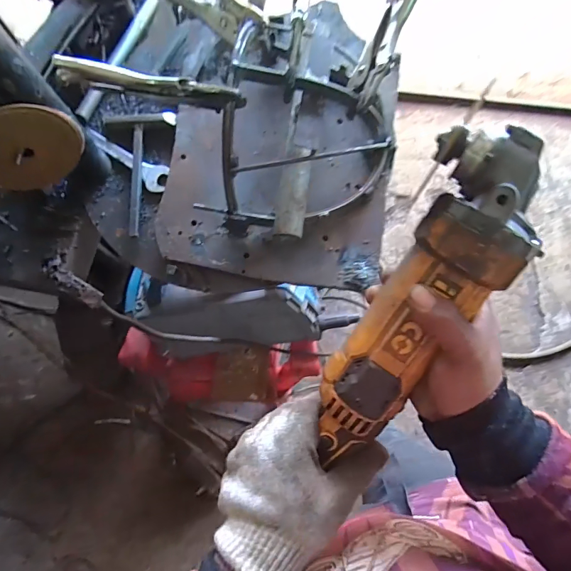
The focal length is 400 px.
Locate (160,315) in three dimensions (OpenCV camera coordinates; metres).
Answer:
(-0.270, 0.065, 0.874)

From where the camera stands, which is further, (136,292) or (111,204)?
(136,292)

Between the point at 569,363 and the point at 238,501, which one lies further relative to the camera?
the point at 569,363

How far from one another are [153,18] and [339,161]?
40.5cm

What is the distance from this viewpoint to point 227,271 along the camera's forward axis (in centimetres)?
48.6

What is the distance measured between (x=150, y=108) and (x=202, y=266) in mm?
266

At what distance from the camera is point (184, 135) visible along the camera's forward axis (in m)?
0.535

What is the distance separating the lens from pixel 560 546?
0.268 m

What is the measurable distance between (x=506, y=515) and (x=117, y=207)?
53.2 cm

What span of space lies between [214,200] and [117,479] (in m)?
1.049

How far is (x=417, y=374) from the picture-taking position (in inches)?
11.43

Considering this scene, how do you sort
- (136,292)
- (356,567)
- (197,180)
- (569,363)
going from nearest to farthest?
(356,567), (197,180), (136,292), (569,363)

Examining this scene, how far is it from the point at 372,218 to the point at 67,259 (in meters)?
0.395

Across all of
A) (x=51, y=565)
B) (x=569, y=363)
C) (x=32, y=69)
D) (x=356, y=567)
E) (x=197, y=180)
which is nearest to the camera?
(x=356, y=567)

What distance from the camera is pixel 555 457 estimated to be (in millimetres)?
264

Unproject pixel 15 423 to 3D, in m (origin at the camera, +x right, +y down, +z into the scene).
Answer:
(-0.817, 0.419, 1.225)

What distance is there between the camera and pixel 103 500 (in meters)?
1.172

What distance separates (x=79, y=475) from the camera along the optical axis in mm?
1188

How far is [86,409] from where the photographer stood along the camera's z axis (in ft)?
4.019

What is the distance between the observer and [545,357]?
1.263 meters

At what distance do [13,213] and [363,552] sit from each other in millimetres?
589

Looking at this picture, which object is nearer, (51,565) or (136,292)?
(136,292)

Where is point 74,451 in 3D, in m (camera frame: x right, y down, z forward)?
(-0.632, 0.496, 1.208)
